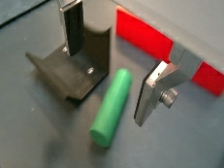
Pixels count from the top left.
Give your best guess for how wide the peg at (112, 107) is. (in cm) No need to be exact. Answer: 3 cm
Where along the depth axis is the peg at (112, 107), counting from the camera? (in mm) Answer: 224 mm
